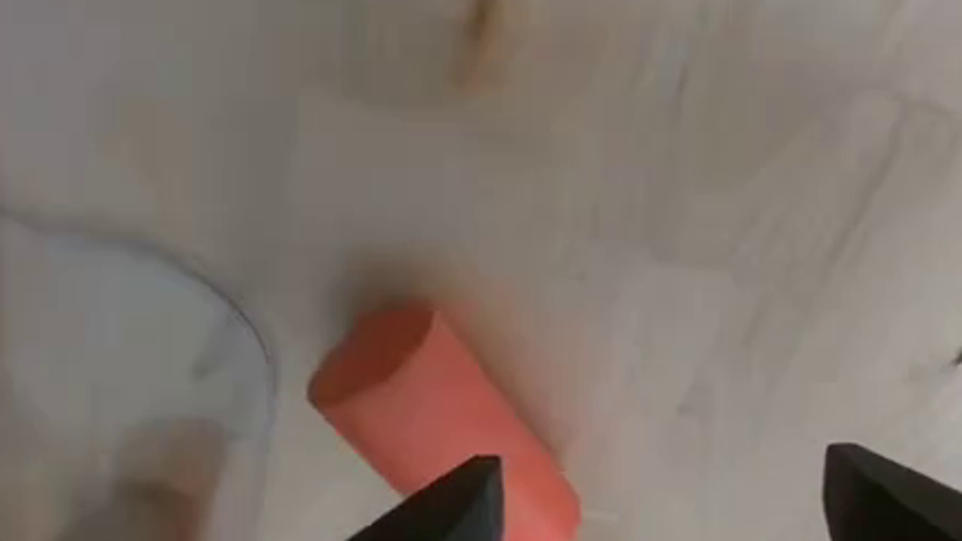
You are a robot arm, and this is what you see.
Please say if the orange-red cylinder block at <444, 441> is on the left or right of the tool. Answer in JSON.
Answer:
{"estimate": "left"}
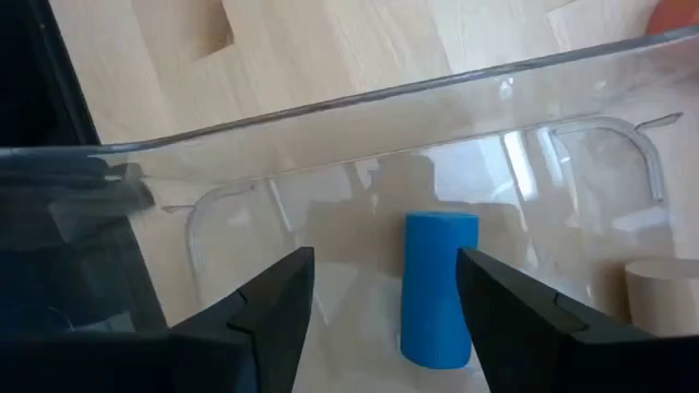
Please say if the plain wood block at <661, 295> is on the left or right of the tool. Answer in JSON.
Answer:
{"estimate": "right"}
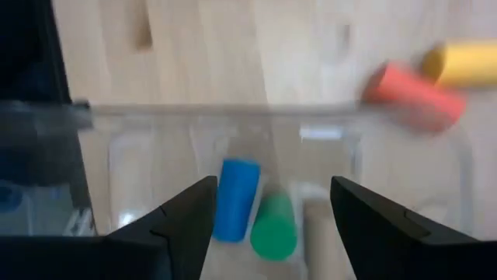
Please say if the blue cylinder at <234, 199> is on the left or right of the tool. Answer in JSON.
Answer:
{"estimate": "left"}
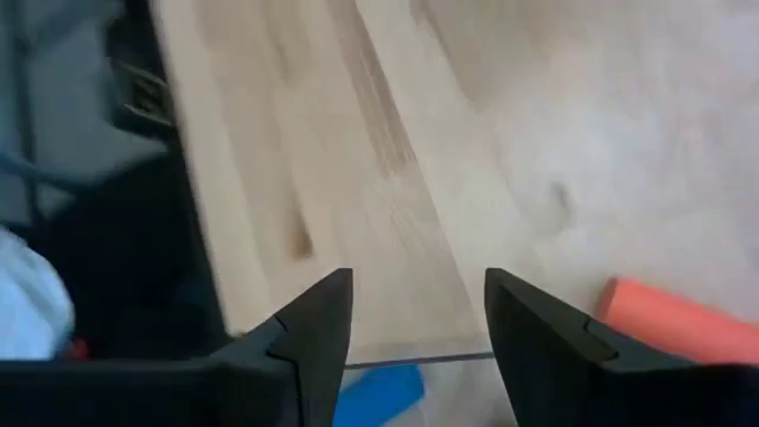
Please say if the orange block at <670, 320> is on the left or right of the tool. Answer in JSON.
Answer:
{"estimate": "right"}
